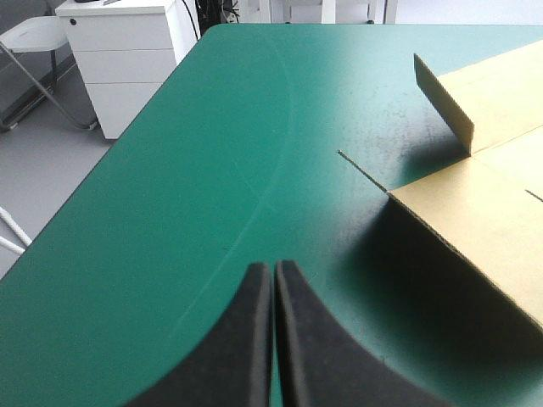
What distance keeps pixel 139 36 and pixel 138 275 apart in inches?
55.12

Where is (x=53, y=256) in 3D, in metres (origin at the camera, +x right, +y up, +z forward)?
(-0.183, -0.063, 0.361)

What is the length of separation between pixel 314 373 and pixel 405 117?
0.459m

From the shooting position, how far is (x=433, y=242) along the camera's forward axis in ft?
1.130

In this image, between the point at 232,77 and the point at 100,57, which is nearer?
the point at 232,77

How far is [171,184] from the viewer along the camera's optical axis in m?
0.423

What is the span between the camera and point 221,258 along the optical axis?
13.61 inches

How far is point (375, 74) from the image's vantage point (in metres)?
0.571

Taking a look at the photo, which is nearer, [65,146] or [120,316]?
[120,316]

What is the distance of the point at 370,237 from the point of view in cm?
35.2

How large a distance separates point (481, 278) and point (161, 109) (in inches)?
15.92

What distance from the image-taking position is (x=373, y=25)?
0.697 meters

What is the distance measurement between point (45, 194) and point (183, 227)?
1596mm

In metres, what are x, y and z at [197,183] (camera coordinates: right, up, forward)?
(-0.071, -0.001, 0.420)

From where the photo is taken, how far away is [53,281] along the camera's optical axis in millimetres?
341

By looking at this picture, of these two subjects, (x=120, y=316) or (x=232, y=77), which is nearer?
(x=120, y=316)

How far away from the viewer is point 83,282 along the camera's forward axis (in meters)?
0.338
